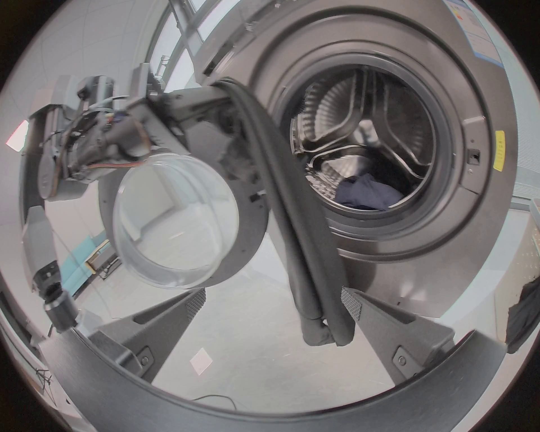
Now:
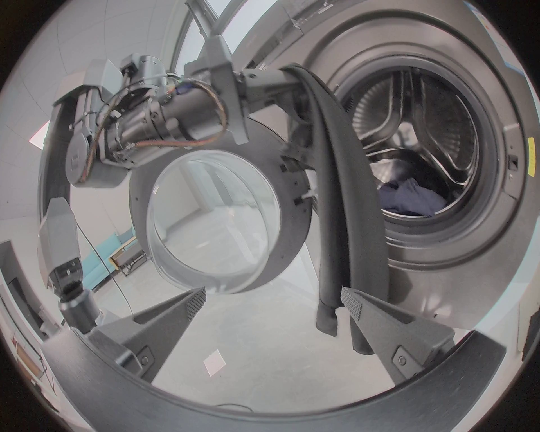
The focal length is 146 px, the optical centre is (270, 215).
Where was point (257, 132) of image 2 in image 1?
[209, 137]
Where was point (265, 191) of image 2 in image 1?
[222, 190]
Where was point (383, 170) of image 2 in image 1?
[347, 165]
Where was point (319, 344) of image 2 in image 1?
[289, 332]
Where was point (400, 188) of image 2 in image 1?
[356, 183]
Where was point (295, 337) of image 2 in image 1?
[265, 327]
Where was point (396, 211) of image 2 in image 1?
[351, 206]
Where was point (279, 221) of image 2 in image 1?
[237, 217]
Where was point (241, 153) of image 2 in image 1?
[197, 156]
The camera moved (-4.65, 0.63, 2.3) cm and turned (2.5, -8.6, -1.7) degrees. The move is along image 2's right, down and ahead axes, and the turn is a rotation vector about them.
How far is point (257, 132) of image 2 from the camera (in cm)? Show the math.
Match in image 1: (209, 137)
Lens distortion: too large to triangulate
Estimated depth ~ 25.6 cm
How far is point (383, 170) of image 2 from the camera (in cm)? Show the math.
Match in image 1: (347, 165)
Lens distortion: too large to triangulate
Estimated depth ~ 42.7 cm
